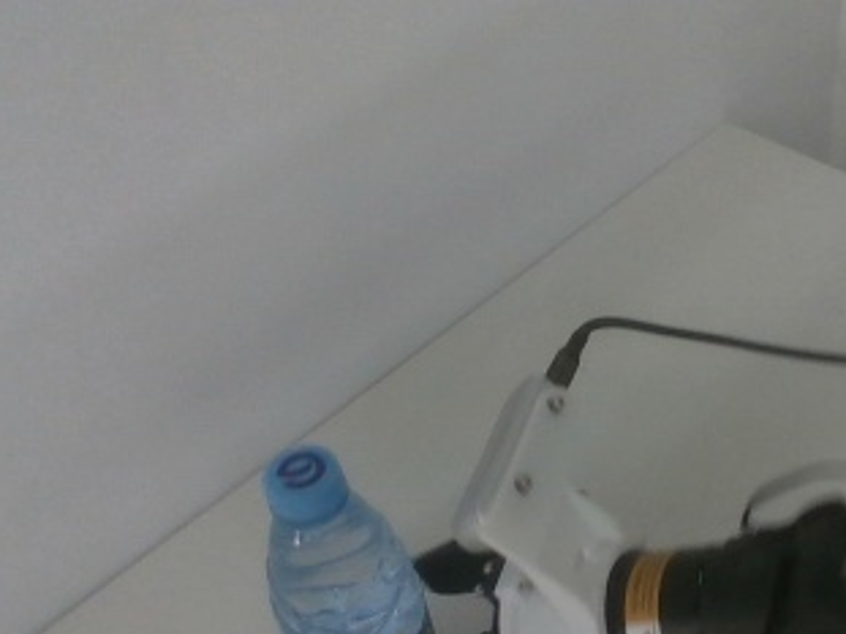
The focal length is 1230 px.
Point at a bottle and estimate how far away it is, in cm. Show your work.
Position in the image: (344, 580)
Edges: (275, 617), (404, 552)
Apparent span = √((404 − 275)² + (617 − 552)²) = 144 px
Physical span ≈ 6.1 cm
Depth = focal length × physical span ÷ apparent span = 1230 × 6.1 ÷ 144 = 52.1 cm
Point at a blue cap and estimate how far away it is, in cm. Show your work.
Position in the image: (300, 477)
Edges: (265, 495), (342, 476)
Apparent span = √((342 − 265)² + (495 − 476)²) = 79 px
Physical span ≈ 3.1 cm
Depth = focal length × physical span ÷ apparent span = 1230 × 3.1 ÷ 79 = 48.3 cm
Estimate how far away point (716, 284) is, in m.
0.810
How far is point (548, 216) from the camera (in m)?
0.838
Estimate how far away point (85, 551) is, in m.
0.681
